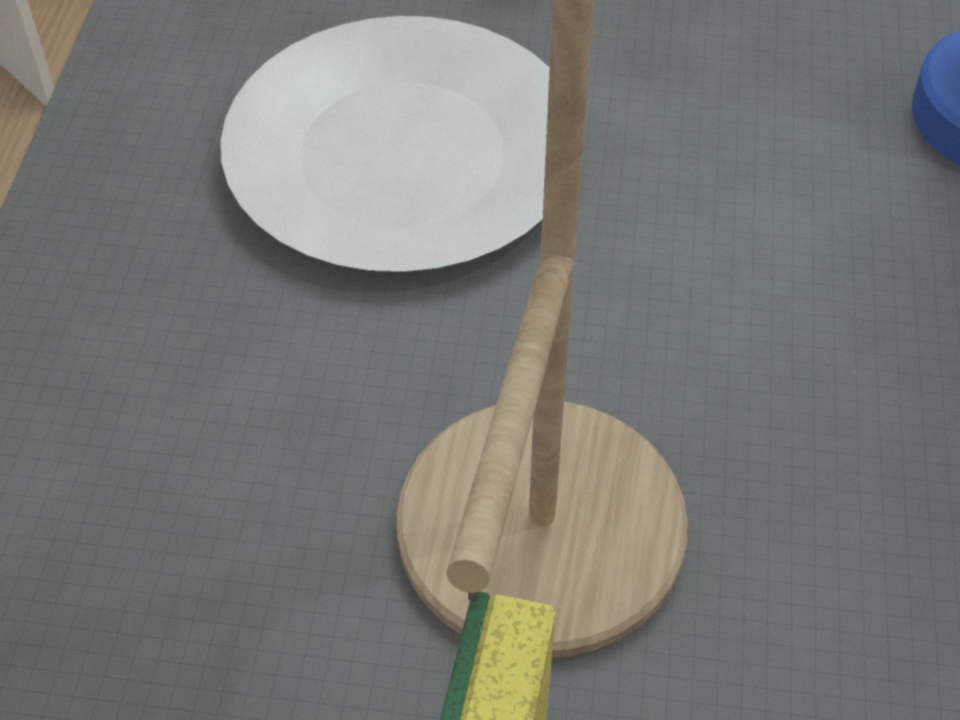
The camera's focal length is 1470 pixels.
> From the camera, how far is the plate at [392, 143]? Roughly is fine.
approx. 94 cm
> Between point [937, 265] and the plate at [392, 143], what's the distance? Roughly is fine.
approx. 35 cm
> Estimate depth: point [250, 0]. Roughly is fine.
approx. 103 cm
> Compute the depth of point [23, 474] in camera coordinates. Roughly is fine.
approx. 79 cm
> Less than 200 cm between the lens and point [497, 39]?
yep
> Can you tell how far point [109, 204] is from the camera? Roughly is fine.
approx. 91 cm
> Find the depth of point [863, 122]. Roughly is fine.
approx. 96 cm
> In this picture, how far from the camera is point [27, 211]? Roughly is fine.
approx. 91 cm
